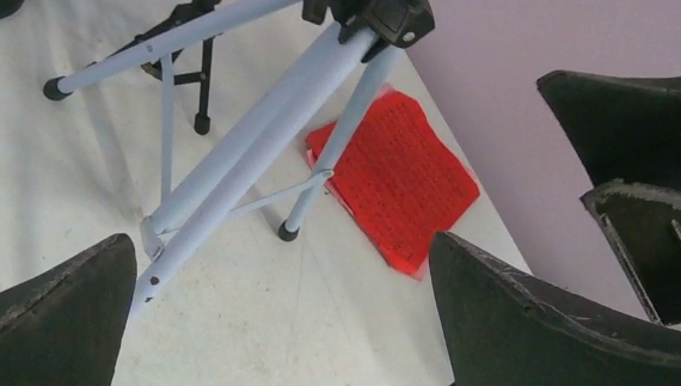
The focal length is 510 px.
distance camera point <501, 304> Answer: Roughly 4 inches.
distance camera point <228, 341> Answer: Roughly 17 inches.
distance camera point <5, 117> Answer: Roughly 15 inches.
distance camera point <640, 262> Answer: Roughly 9 inches.
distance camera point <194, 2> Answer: Roughly 17 inches.
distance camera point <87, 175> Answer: Roughly 16 inches.
